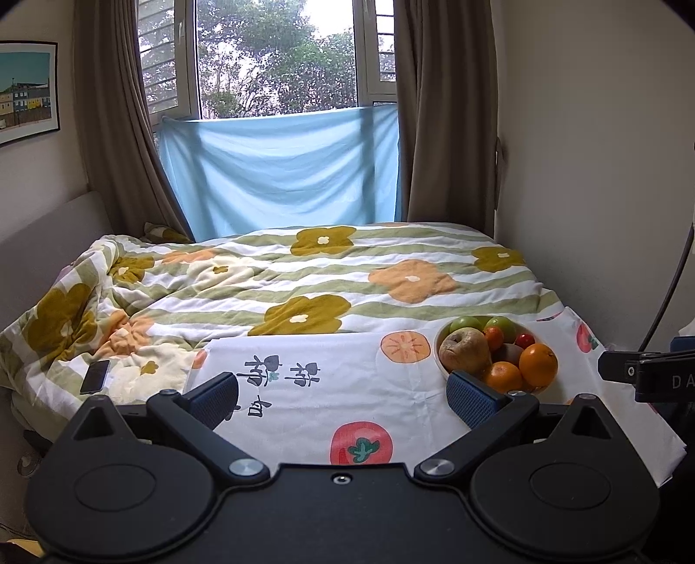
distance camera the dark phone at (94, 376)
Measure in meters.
Close to 0.71 metres.

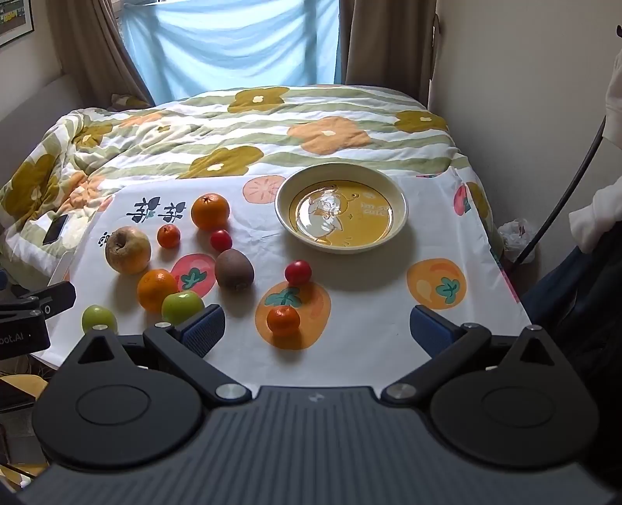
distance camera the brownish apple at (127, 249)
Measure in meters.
Close to 0.34 metres.

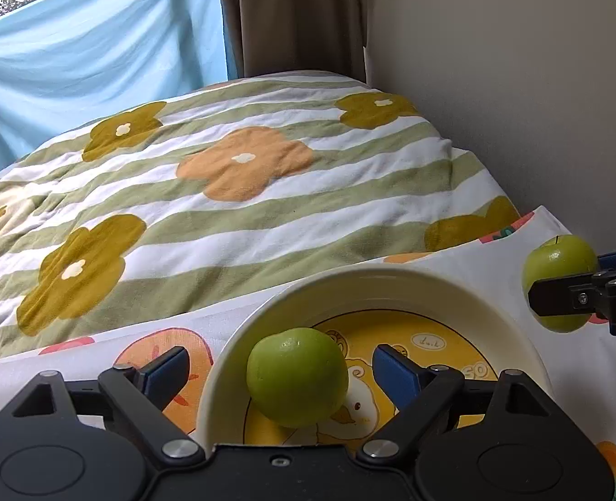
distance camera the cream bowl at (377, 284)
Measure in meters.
Close to 0.22 metres.

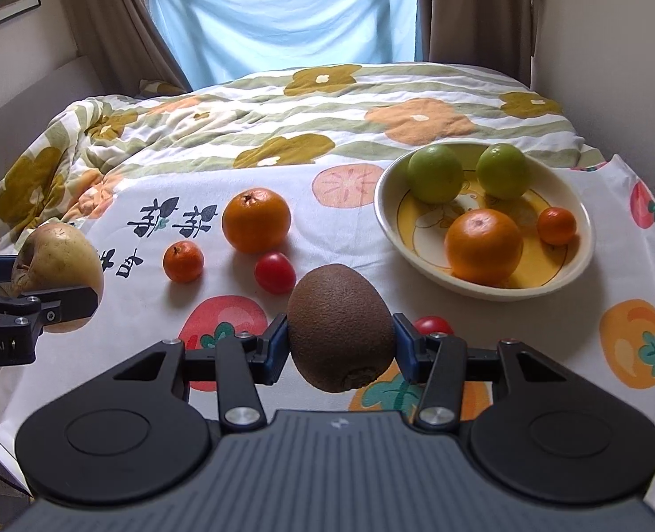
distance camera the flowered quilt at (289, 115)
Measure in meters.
Close to 0.91 metres.

